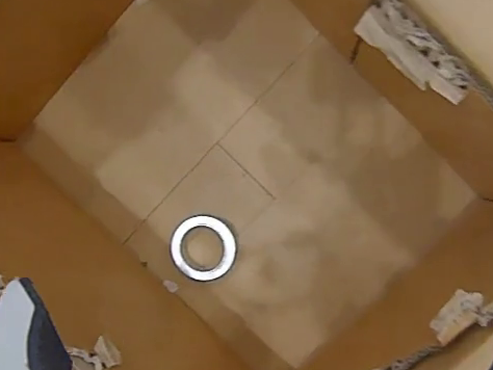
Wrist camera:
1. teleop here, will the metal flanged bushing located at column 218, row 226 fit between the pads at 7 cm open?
Yes.
